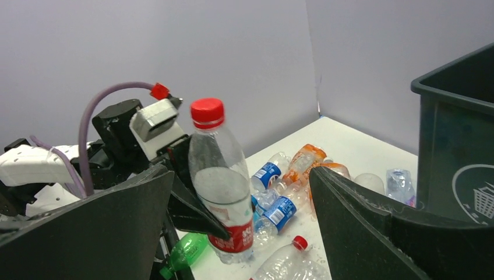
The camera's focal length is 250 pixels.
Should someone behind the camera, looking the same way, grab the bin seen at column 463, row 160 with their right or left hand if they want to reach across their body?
Left.
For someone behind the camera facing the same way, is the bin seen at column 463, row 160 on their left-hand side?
No.
